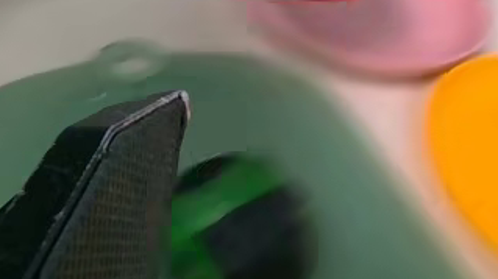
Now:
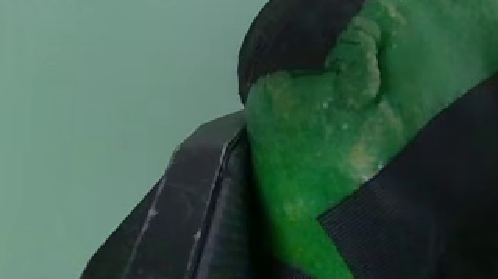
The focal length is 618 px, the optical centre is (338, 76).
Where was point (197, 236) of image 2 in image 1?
on the gripper
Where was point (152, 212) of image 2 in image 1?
on the gripper
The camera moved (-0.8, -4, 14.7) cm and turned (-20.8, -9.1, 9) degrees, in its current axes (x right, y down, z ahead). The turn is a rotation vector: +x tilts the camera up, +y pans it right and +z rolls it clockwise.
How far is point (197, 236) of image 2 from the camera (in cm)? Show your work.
Match in image 1: it moves with the camera, so can't triangulate
Depth by eye ~ 6.3 cm
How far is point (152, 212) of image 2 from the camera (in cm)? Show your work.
Match in image 1: it moves with the camera, so can't triangulate
Depth by eye ~ 6.7 cm
